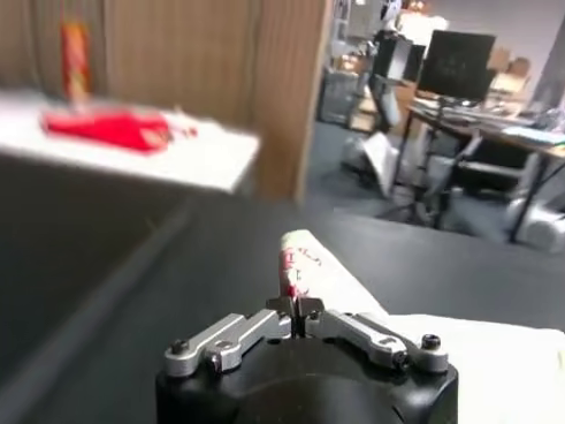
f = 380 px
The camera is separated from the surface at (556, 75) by 6881 mm.
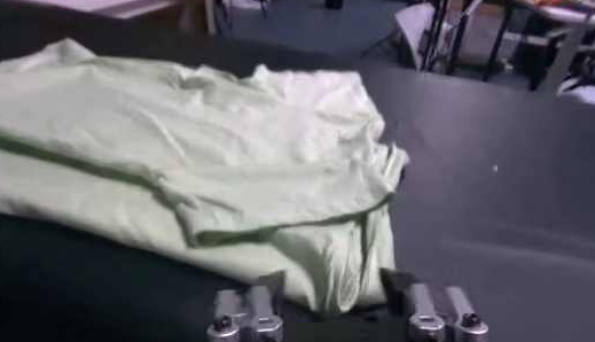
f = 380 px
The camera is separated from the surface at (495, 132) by 486 mm.
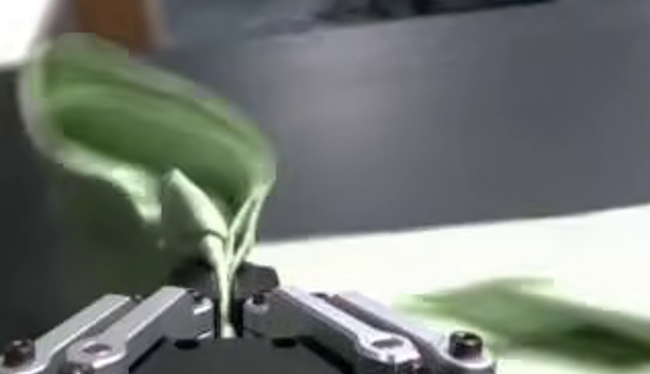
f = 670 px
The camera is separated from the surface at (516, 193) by 433 mm.
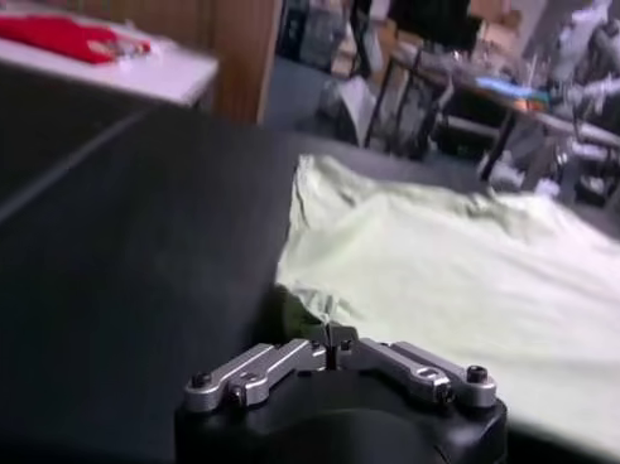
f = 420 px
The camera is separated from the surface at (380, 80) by 4047 mm.
